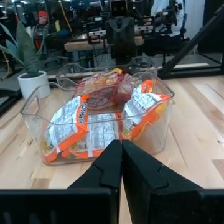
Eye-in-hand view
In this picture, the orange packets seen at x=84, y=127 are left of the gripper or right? left
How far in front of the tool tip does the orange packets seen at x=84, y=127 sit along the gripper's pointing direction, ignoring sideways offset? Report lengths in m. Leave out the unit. 0.229
